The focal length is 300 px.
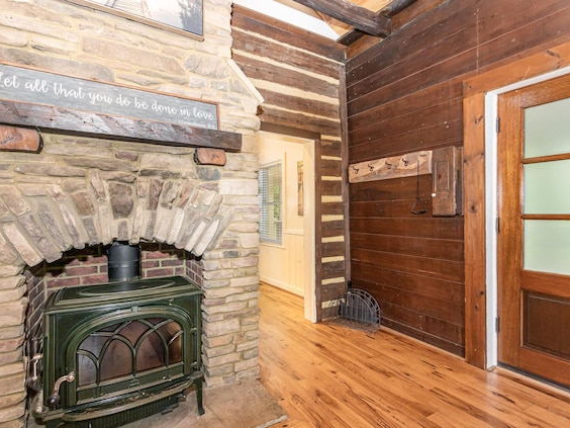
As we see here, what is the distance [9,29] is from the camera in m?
1.55

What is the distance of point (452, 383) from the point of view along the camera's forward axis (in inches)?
82.9

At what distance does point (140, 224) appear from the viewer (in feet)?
6.11

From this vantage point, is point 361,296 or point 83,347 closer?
point 83,347

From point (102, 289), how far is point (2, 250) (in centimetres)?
50

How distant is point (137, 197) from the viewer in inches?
72.9

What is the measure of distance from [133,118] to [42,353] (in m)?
1.32

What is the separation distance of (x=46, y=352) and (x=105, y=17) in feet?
6.08

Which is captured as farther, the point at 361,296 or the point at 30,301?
the point at 361,296

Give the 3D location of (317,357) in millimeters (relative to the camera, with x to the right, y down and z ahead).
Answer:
(275, 1197, 2531)

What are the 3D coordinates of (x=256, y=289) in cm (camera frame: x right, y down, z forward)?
(-21, 56, 224)

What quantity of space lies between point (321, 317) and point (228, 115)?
2.32 metres

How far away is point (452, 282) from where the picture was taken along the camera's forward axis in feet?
8.27

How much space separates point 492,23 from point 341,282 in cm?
267

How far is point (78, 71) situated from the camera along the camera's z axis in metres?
1.69

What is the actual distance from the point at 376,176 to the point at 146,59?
7.35 ft

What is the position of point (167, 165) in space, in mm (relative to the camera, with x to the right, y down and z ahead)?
(-745, -307, 1930)

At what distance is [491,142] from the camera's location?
7.51 feet

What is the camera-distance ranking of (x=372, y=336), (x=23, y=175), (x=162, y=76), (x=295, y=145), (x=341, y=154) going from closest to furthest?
(x=23, y=175) < (x=162, y=76) < (x=372, y=336) < (x=341, y=154) < (x=295, y=145)

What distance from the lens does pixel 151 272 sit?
2.42 meters

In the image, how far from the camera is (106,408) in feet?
5.31

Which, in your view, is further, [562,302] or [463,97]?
[463,97]

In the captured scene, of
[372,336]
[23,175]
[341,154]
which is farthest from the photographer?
[341,154]
